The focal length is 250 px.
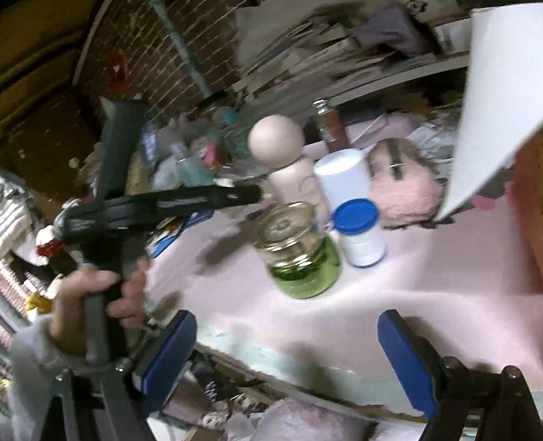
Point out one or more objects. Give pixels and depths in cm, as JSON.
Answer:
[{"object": "gold lid", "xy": [301, 253], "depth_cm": 13.3}, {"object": "blue lid", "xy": [359, 228], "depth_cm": 13.2}]

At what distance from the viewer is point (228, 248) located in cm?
25.5

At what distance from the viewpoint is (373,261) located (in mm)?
144

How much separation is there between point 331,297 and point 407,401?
3.18 inches

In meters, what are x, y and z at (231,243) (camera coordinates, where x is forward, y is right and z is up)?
(0.261, -0.043, -0.024)

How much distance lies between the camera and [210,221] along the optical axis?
0.338 meters

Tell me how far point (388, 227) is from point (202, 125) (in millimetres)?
554

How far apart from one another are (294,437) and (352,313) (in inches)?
8.81

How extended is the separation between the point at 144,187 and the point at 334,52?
355 millimetres

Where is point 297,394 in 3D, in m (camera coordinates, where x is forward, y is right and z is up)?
(0.112, 0.013, -0.096)

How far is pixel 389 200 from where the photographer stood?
15.1 cm

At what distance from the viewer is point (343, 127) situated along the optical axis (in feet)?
0.621

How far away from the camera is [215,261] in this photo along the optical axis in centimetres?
24.7

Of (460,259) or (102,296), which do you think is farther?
(102,296)

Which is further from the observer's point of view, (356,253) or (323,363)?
(356,253)

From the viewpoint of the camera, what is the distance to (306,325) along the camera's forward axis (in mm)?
138

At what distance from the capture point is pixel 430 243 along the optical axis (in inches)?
5.38

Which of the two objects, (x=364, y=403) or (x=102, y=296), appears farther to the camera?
(x=102, y=296)
